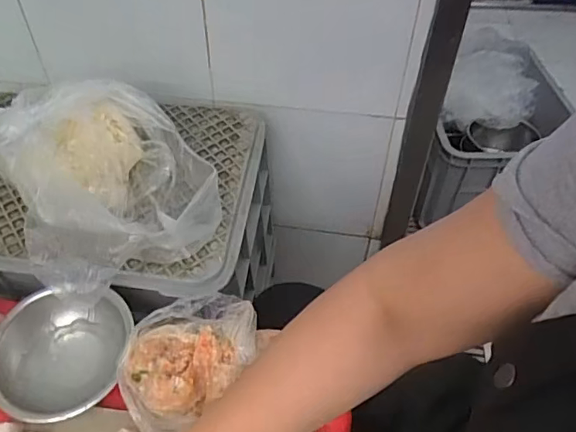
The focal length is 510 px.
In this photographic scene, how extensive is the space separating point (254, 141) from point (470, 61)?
2.763ft

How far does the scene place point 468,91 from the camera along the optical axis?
137.2cm

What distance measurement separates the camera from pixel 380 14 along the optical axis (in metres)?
1.015

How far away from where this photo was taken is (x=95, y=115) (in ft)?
2.160

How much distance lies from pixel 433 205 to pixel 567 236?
102.0 cm

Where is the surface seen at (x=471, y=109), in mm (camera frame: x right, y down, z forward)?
(495, -291, 1419)

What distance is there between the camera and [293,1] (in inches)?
35.35

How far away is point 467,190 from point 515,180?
1015 mm

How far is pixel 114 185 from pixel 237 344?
273 millimetres

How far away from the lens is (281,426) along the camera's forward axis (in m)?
0.404

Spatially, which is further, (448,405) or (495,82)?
(495,82)

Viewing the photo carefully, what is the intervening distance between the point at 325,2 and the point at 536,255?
2.473ft

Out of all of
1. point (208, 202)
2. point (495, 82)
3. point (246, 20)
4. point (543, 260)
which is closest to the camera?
point (543, 260)

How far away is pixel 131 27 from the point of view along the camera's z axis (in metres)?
1.006

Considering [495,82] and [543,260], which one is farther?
[495,82]

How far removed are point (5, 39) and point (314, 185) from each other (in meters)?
0.647

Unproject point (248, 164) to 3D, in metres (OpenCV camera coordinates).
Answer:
(-0.057, -0.073, 0.721)

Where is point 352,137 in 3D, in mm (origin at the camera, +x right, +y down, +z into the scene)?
(111, -139, 904)

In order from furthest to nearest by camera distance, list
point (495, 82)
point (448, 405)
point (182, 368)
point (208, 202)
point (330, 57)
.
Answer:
1. point (495, 82)
2. point (330, 57)
3. point (208, 202)
4. point (448, 405)
5. point (182, 368)

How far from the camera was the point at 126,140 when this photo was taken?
0.688 m

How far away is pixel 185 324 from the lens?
0.531 meters

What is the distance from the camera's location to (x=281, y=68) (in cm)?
116.5
